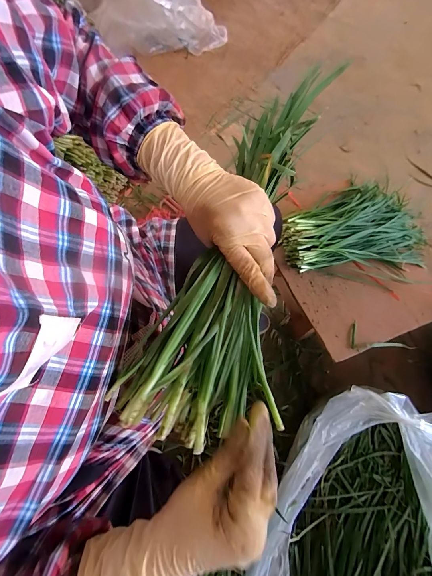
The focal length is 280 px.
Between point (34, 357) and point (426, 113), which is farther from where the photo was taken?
point (426, 113)

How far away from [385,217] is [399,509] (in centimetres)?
64.8

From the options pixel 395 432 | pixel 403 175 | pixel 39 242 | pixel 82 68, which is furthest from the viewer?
pixel 403 175

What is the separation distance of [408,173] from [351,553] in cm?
130.3

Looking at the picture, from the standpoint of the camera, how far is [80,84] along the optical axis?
27.8cm

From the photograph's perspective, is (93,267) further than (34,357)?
Yes

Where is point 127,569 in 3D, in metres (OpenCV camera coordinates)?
(-0.066, 0.209, 0.210)

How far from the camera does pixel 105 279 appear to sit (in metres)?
0.229

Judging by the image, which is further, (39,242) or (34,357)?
(39,242)

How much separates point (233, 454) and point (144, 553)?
0.308 feet

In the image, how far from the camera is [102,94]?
274mm

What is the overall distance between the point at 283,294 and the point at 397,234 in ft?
1.073

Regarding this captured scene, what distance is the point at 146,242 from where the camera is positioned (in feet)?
1.625

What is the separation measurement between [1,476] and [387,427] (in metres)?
0.763

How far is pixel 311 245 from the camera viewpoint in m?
0.624

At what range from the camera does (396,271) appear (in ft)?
2.202

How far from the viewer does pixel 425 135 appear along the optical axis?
1272mm

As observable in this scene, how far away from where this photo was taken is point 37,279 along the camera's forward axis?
17.2cm

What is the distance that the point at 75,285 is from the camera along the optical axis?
198 millimetres

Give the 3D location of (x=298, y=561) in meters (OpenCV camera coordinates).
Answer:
(0.173, 0.570, 0.588)

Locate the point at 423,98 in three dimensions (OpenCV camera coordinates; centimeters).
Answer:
(108.5, -99.4, 146.5)

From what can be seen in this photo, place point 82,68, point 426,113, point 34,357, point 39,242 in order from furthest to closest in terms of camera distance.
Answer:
1. point 426,113
2. point 82,68
3. point 39,242
4. point 34,357

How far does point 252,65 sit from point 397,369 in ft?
5.117
